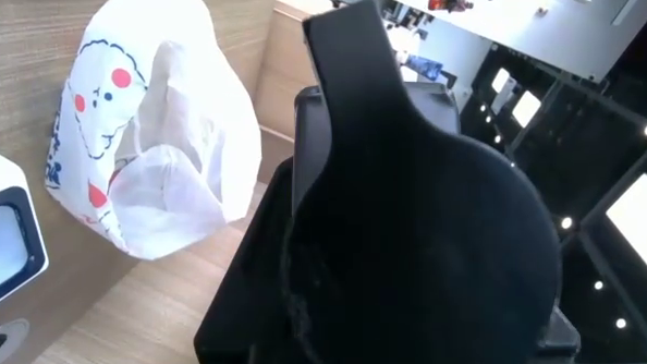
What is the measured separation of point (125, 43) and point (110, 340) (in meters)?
0.399

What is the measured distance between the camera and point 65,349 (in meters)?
0.450

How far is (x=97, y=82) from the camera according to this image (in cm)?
29.5

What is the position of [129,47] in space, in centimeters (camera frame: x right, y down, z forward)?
(-15.3, -10.6, 28.1)

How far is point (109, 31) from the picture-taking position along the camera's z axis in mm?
284

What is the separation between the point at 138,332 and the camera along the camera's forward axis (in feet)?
1.615

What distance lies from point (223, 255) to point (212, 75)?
33.2 cm

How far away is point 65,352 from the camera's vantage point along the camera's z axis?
0.448m

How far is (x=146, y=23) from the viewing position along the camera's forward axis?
0.934ft

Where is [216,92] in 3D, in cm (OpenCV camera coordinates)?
(-13.3, -11.2, 44.6)

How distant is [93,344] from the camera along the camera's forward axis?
0.464 m

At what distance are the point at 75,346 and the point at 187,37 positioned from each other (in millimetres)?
414

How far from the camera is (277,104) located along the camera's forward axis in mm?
809
